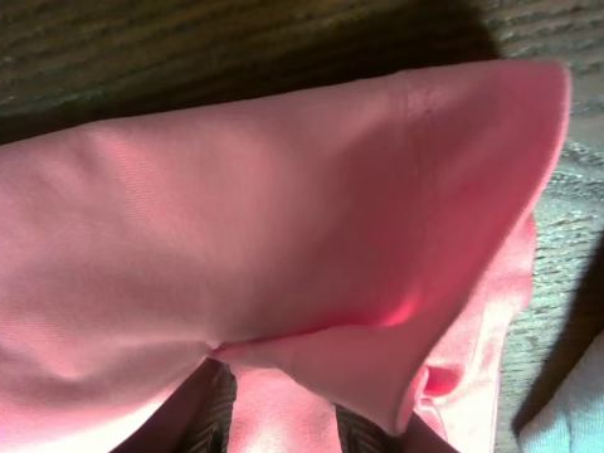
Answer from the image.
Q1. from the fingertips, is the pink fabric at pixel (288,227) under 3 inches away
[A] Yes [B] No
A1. A

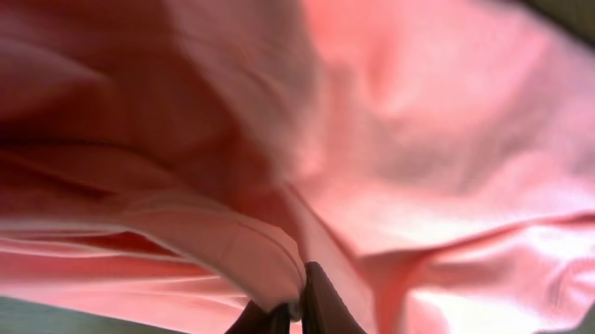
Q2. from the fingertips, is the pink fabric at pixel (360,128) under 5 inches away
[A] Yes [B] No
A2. A

